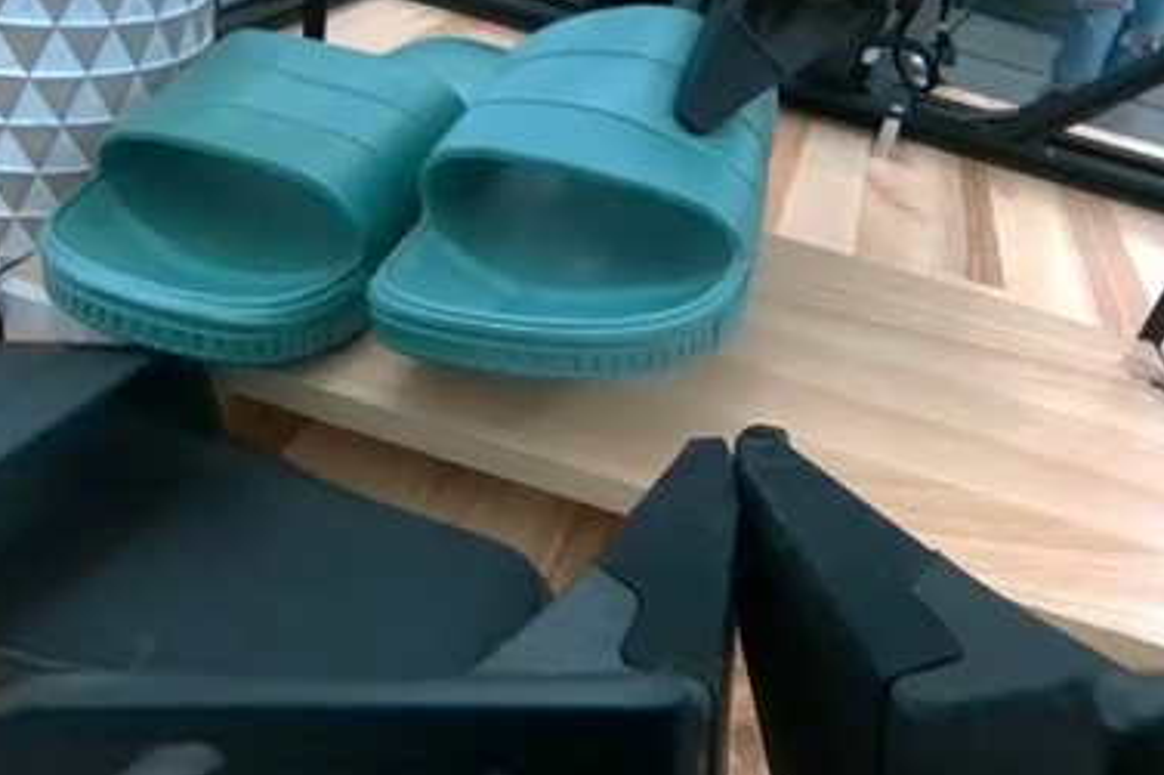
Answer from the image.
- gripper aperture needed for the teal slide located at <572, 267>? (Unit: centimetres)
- 10.1 cm
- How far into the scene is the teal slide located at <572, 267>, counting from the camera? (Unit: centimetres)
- 28.9 cm
